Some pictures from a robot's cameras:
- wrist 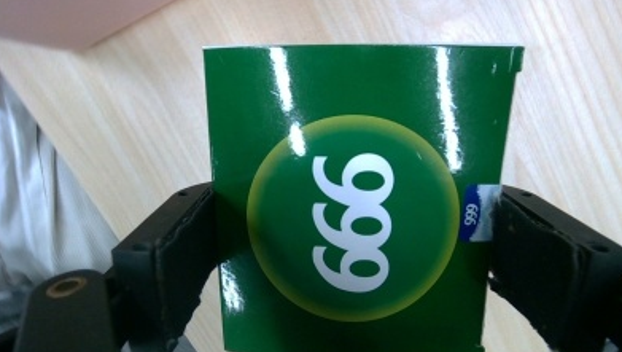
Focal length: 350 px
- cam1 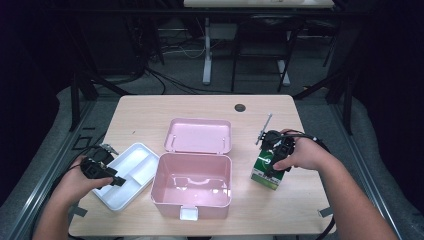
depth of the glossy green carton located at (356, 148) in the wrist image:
8 cm.
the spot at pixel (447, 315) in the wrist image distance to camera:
9 cm.
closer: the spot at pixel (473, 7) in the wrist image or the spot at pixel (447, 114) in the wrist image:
The spot at pixel (447, 114) in the wrist image.
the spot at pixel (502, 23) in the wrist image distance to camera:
20 cm.
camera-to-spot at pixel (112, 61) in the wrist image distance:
21 cm.
